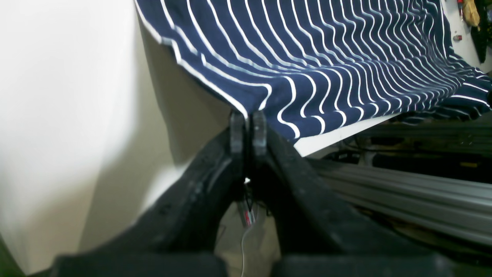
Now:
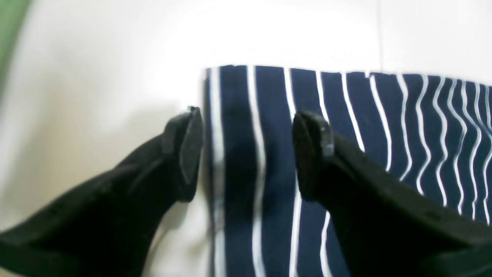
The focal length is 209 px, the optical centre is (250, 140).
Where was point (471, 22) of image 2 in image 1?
out of view
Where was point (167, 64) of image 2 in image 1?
out of view
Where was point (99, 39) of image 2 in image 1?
out of view
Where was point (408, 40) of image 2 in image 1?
out of view
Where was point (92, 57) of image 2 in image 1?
out of view
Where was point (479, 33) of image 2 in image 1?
out of view
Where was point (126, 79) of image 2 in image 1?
out of view
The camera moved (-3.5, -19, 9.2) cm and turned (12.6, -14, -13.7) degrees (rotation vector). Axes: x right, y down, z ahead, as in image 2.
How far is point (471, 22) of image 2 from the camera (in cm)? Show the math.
Match in image 1: out of view, so can't triangulate
Estimated depth ~ 23.5 cm
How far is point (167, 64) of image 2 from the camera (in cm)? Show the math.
Match in image 1: out of view, so can't triangulate
Estimated depth ~ 15.8 cm
